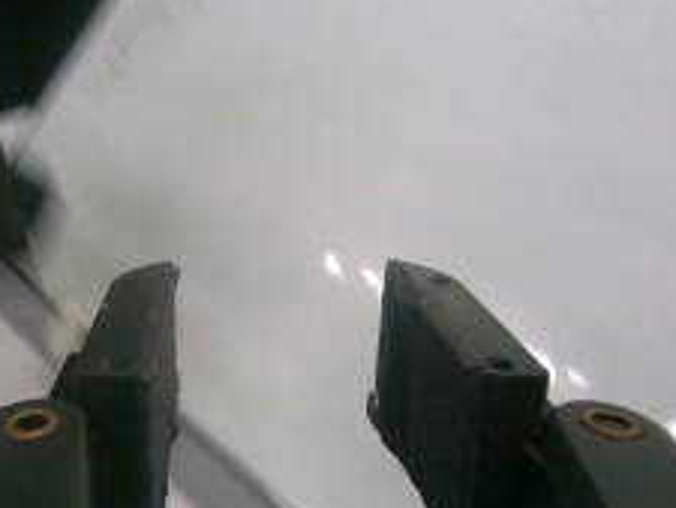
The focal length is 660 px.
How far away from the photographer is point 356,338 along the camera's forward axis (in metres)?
0.22

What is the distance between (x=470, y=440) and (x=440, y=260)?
14.5cm

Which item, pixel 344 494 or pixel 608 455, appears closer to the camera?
pixel 608 455

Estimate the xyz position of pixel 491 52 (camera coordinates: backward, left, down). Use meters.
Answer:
(-0.244, -0.052, -0.070)

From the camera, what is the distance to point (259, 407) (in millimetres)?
222

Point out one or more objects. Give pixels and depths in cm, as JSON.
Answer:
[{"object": "whiteboard", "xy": [560, 100], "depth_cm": 22.6}]

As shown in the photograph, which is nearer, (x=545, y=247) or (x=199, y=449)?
(x=545, y=247)

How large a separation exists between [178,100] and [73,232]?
0.08 metres

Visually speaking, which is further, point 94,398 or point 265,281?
point 265,281

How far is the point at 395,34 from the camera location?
0.27m

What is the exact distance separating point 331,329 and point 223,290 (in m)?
0.05

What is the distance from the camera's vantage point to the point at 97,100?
12.95 inches

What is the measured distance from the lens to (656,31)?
8.80 inches

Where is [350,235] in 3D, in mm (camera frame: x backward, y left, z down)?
(-236, -3, -6)

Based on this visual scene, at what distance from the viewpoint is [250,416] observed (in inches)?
8.74

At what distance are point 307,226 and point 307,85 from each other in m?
0.07

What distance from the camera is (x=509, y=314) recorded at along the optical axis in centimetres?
20.5

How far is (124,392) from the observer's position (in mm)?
70
